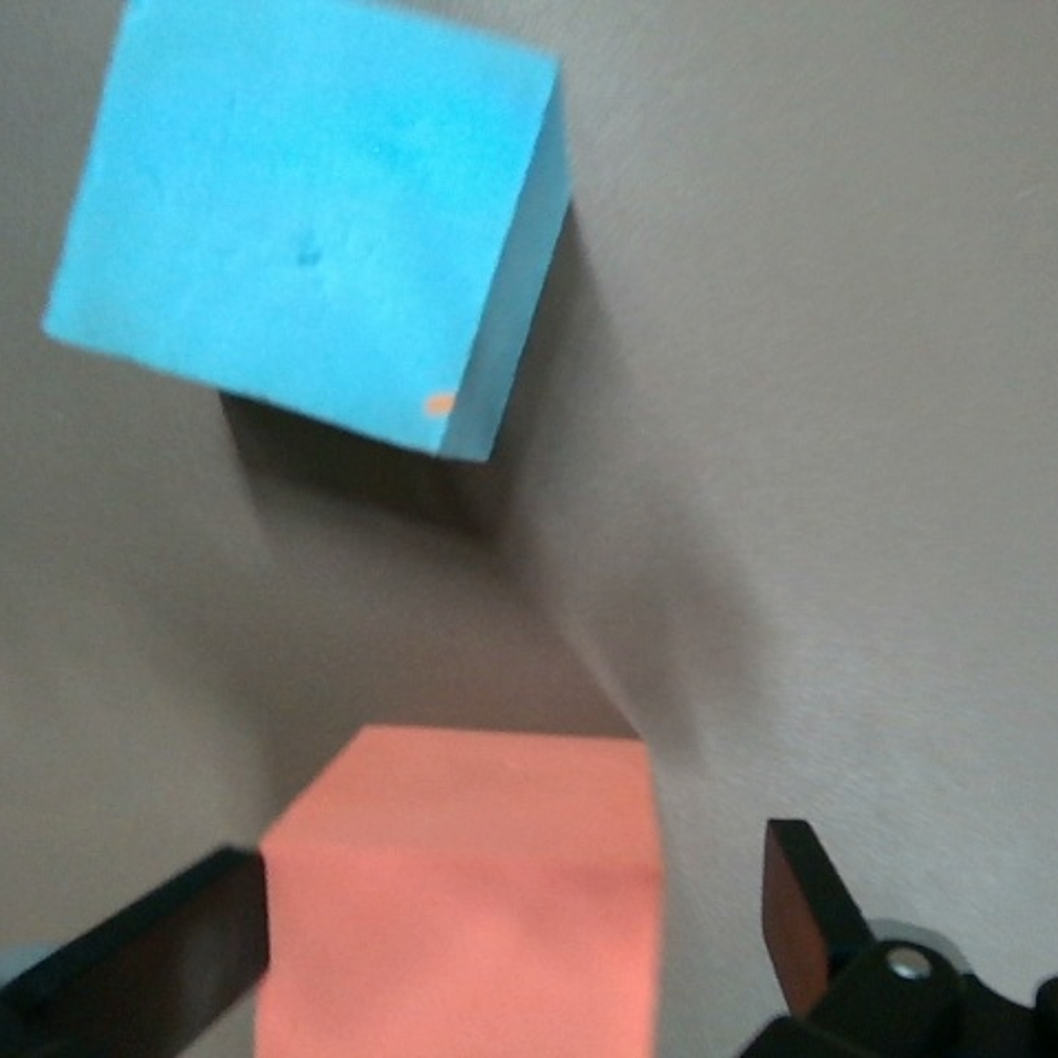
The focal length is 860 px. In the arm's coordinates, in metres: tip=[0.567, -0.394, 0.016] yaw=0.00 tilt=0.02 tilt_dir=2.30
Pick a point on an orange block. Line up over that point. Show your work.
Orange block: at (457, 891)
Spot straight below the gripper: (515, 861)
Offset right in the image ~ -0.006 m
Offset up in the image ~ 0.012 m, after correcting for the viewing angle (in raw pixels, the point is below the landing spot)
Image right, in the arm's axes = (cos(yaw), sin(yaw)) = (cos(0.00), sin(0.00)) = (1.000, 0.000)
Image up, in the arm's axes = (-sin(yaw), cos(yaw)) = (0.000, 1.000)
Move = offset right * image right + offset up * image up = -0.006 * (1.000, 0.000) + 0.012 * (0.000, 1.000) = (-0.006, 0.012) m
Target = tip + move = (0.567, -0.394) + (-0.006, 0.012) = (0.561, -0.382) m
Distance to move = sqrt((-0.006)**2 + 0.012**2) = 0.013 m
Lined up before moving (within 0.02 m)? 0.013 < 0.02, so yes
